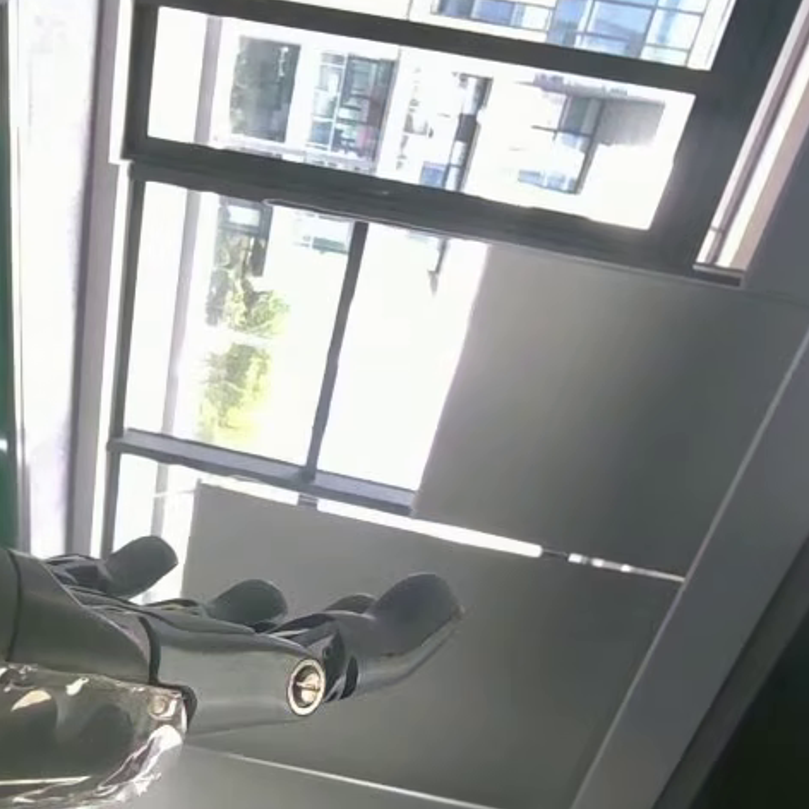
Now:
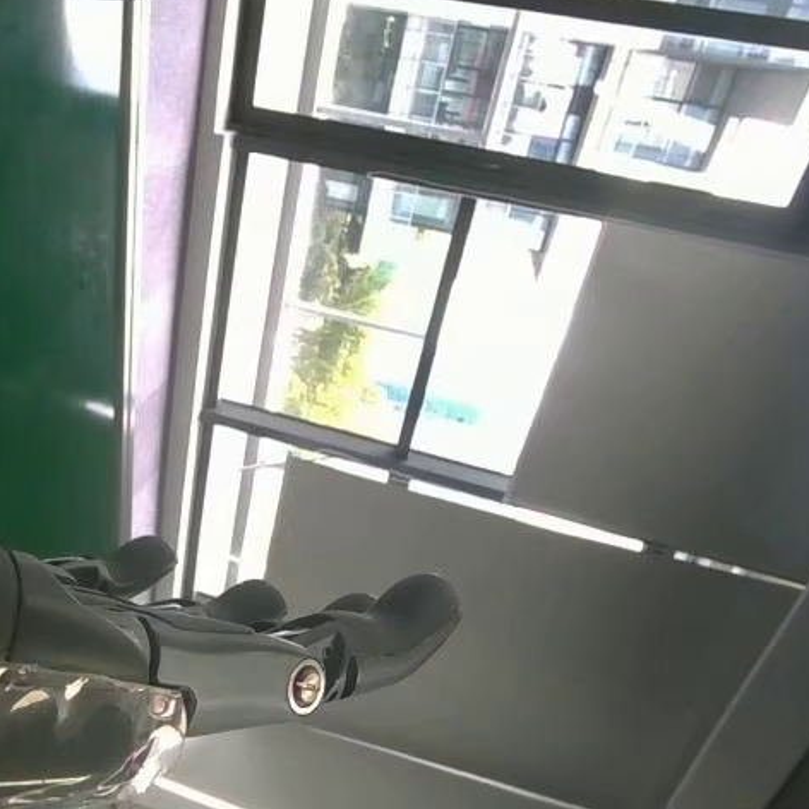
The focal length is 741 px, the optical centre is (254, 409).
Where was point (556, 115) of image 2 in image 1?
[444, 142]
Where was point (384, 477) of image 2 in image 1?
[294, 498]
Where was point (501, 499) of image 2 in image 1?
[408, 514]
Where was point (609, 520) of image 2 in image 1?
[508, 527]
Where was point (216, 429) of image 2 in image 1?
[124, 458]
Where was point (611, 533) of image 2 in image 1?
[511, 540]
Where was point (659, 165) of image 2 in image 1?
[539, 188]
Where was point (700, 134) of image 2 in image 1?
[572, 161]
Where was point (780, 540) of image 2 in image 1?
[662, 537]
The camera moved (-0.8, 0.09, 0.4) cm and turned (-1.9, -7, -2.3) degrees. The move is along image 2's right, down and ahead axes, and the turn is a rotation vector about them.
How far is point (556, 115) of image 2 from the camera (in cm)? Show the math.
Match in image 1: (444, 142)
Lens distortion: small
Without the rotation = (444, 142) rotated by (1.9, 7, 2.3) degrees = (559, 112)
Disparity in x = 559 - 556 = 3 px, too small to triangulate
Depth by eye ≈ 245.3 cm
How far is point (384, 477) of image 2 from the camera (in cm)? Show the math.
Match in image 1: (294, 498)
Lens distortion: small
Without the rotation = (294, 498) rotated by (1.9, 7, 2.3) degrees = (382, 478)
Disparity in x = 382 - 384 = -2 px, too small to triangulate
Depth by eye ≈ 297.4 cm
